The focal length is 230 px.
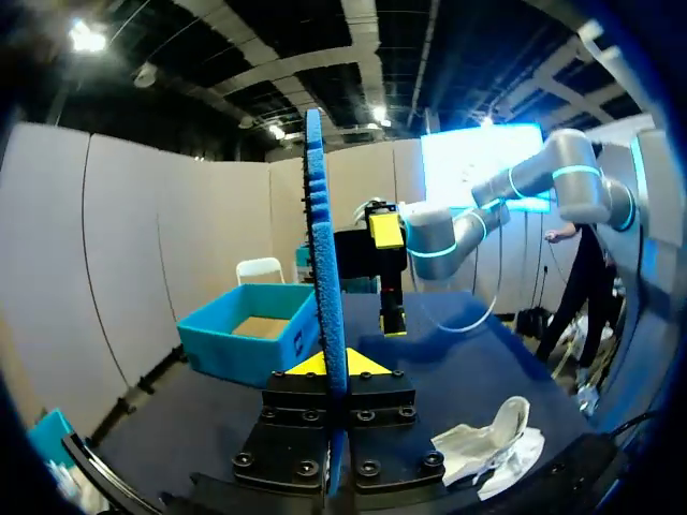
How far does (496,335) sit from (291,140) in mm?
7005

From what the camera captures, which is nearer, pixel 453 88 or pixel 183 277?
pixel 183 277

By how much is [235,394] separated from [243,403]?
3.9 centimetres

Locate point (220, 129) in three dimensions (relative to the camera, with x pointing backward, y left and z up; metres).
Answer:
(-4.555, 3.145, 3.481)

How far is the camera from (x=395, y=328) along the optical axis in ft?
0.715

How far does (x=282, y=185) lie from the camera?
268.9 centimetres

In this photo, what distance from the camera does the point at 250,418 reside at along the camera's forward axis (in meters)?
0.347

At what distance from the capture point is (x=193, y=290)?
191.9 cm

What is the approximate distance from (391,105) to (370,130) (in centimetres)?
105.5

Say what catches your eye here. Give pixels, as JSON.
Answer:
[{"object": "shoe", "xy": [488, 449]}, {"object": "insole", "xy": [324, 269]}]

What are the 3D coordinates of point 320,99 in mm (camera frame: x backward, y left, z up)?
(-4436, 503, 3951)

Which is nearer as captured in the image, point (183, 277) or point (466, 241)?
point (466, 241)

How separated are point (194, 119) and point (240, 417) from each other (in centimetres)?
593.9

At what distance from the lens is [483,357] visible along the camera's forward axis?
0.480 meters

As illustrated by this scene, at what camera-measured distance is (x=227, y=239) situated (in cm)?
234.8

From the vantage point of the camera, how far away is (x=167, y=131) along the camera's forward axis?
308.3 centimetres

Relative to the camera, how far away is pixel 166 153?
1.436 metres

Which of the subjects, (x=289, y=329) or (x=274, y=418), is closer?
(x=274, y=418)
